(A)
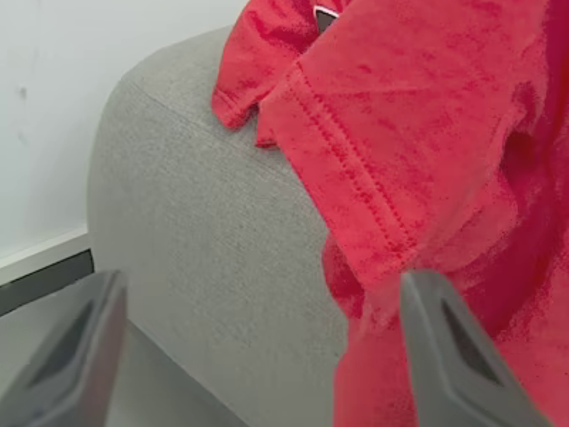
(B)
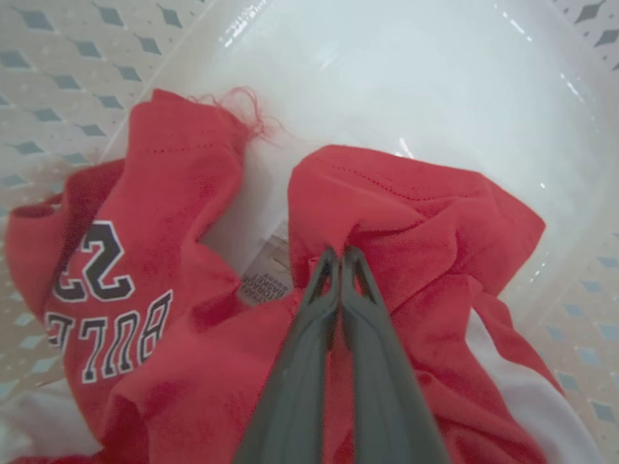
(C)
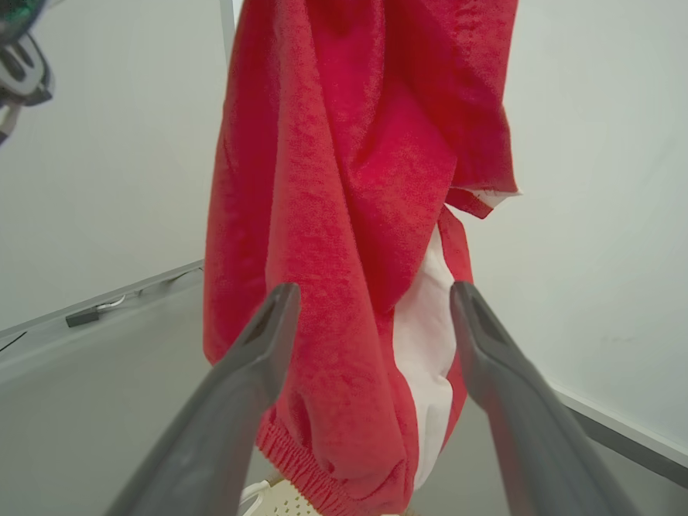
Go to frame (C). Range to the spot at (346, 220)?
About 5.4 inches.
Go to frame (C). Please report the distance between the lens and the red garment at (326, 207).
About 5.3 inches.
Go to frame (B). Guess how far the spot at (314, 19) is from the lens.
About 5.9 inches.
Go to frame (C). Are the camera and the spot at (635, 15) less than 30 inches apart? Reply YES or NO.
YES.
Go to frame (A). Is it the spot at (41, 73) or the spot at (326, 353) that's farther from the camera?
The spot at (41, 73).
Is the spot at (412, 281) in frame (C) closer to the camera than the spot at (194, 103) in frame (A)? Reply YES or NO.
YES.
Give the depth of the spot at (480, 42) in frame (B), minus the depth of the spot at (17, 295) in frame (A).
-25.0 inches.
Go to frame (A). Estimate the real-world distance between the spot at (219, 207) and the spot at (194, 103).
About 3.6 inches.
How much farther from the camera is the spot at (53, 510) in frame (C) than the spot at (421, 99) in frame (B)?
13.6 inches.
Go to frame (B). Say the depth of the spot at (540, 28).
About 4.8 inches.
